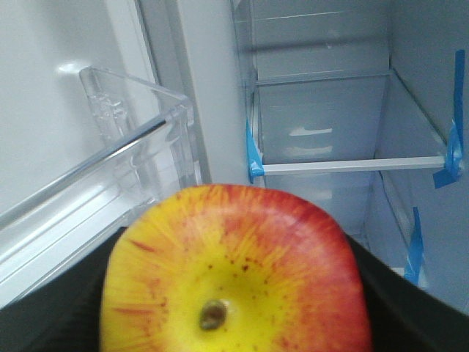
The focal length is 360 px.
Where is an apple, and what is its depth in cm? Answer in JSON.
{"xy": [234, 271], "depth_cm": 8.2}
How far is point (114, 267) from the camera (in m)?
0.083
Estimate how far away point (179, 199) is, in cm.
9.3
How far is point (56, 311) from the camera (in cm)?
7.1
